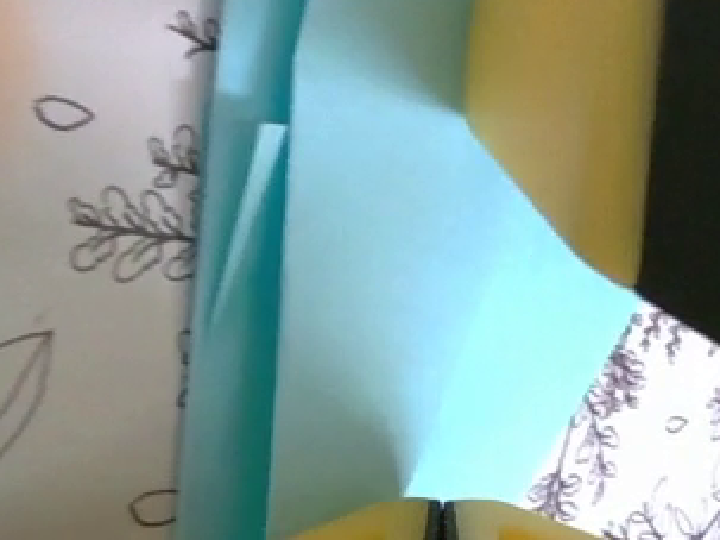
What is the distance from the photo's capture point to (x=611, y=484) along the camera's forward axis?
13.4cm

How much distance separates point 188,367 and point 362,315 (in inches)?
0.77

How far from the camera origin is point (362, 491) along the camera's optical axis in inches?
4.07

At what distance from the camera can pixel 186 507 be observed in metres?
0.090

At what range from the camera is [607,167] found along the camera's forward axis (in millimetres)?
67

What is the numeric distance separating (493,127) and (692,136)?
0.104 feet

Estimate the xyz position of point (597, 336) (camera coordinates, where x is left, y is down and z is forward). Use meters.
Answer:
(-0.032, 0.009, 0.124)

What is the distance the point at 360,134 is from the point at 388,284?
0.054 feet

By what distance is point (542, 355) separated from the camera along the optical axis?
0.118 metres

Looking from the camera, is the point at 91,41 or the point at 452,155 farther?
the point at 452,155

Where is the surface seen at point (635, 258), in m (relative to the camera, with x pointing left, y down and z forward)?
(-0.020, -0.001, 0.066)

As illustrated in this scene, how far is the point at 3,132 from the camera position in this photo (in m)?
0.076

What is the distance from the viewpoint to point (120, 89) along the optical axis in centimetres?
8.1

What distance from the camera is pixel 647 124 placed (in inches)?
2.53

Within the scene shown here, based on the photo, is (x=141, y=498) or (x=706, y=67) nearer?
(x=706, y=67)

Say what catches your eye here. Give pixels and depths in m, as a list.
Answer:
- paper (371, 222): 0.098 m
